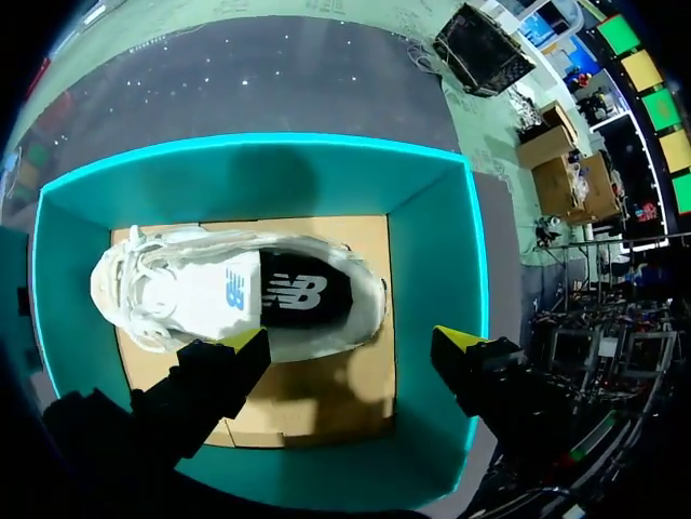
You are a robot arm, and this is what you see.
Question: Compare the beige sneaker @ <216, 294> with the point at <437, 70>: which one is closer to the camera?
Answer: The beige sneaker @ <216, 294> and the point at <437, 70> differ in depth, and the closer of them is the beige sneaker @ <216, 294>.

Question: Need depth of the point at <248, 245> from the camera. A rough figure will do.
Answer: The depth of the point at <248, 245> is 14 cm.

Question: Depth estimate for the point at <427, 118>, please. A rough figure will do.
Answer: The estimated depth of the point at <427, 118> from the camera is 132 cm.

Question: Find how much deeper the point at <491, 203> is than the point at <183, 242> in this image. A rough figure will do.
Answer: Relative to the point at <183, 242>, the point at <491, 203> is further back by 21 cm.

